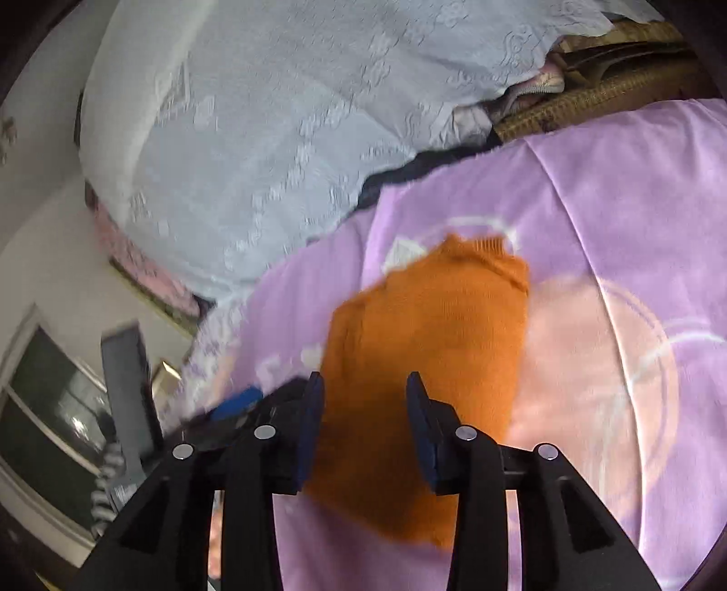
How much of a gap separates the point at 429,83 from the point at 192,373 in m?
0.937

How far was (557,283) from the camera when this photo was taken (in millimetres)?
159

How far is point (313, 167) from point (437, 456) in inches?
22.44

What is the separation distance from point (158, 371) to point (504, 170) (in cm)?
183.9

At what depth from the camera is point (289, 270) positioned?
522 millimetres

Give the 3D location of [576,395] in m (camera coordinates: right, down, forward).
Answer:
(0.114, 0.048, 0.114)

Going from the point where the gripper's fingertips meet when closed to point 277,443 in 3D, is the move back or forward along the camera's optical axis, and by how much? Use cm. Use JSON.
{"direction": "back", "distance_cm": 5.7}

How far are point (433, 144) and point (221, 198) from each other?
20.97 inches

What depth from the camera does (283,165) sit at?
1.730 feet

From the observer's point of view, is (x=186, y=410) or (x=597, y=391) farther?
(x=186, y=410)

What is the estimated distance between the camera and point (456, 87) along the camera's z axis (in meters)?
0.309

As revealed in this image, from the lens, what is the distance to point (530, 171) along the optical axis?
7.96 inches

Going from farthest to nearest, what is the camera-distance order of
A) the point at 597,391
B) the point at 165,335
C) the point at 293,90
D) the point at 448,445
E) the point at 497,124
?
the point at 165,335, the point at 293,90, the point at 497,124, the point at 597,391, the point at 448,445

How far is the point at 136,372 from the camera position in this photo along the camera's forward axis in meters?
0.111

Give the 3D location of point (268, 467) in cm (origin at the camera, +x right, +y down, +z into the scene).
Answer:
(-2.7, 4.4, 6.4)

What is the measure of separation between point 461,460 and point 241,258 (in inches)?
32.44

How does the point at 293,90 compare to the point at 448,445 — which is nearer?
the point at 448,445

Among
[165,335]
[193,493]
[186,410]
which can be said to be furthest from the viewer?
[165,335]

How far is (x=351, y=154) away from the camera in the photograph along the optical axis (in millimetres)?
476

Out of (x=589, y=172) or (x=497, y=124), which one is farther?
(x=497, y=124)

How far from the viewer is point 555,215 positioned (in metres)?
0.171

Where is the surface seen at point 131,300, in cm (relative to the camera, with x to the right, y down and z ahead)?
(-150.3, -4.3, 132.5)

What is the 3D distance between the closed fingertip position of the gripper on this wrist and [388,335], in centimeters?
4.7

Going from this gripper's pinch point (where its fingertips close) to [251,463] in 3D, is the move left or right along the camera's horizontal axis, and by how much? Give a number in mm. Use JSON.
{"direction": "left", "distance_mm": 31}

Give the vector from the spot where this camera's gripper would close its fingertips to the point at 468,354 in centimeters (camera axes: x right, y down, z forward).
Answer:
(5.3, -1.2, 0.9)

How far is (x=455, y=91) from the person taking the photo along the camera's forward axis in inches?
12.33

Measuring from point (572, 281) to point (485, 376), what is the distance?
95 mm
